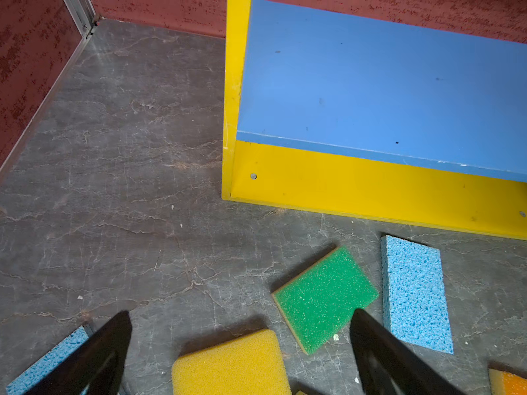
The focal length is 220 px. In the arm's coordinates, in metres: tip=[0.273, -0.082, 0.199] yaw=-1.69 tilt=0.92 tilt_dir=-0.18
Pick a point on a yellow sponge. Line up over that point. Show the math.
Yellow sponge: pixel (231, 365)
Where the gripper would land: (224, 317)
Gap right in the image: about 0.007 m
Gap up in the image: about -0.041 m
Image right, in the arm's axes = (cos(yaw), sin(yaw)) = (cos(-1.69), sin(-1.69)) = (-0.119, -0.993)
Image up, in the arm's axes = (-sin(yaw), cos(yaw)) = (0.993, -0.119)
Move = gap right * image right + gap up * image up = 0.007 * (-0.119, -0.993) + (-0.041) * (0.993, -0.119) = (-0.042, -0.002) m
New position = tip + move = (0.273, -0.082) + (-0.042, -0.002) = (0.231, -0.084) m
Length of the move = sqrt((-0.042)^2 + (-0.002)^2) = 0.042 m
Lined up before moving (within 0.02 m)? 0.042 >= 0.02, so no
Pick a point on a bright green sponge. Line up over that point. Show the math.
Bright green sponge: pixel (323, 297)
Where the gripper would land: (224, 317)
Gap right in the image: about 0.118 m
Gap up in the image: about 0.018 m
Image right, in the arm's axes = (cos(yaw), sin(yaw)) = (cos(-1.69), sin(-1.69)) = (-0.119, -0.993)
Image up, in the arm's axes = (-sin(yaw), cos(yaw)) = (0.993, -0.119)
Move = gap right * image right + gap up * image up = 0.118 * (-0.119, -0.993) + 0.018 * (0.993, -0.119) = (0.004, -0.119) m
New position = tip + move = (0.273, -0.082) + (0.004, -0.119) = (0.277, -0.201) m
Length of the move = sqrt(0.004^2 + (-0.119)^2) = 0.119 m
Lined up before moving (within 0.02 m)? 0.119 >= 0.02, so no
